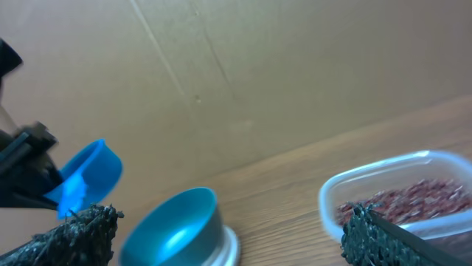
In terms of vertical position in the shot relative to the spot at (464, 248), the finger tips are further up.
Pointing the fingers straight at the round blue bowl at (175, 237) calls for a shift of 4.2 inches left and 11.0 inches down.
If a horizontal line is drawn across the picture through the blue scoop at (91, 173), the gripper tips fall below it.
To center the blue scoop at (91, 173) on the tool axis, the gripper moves 6.2 inches left and 3.1 inches down.
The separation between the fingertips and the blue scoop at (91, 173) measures 9.0 inches.
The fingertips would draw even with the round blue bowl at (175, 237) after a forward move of 9.4 inches.
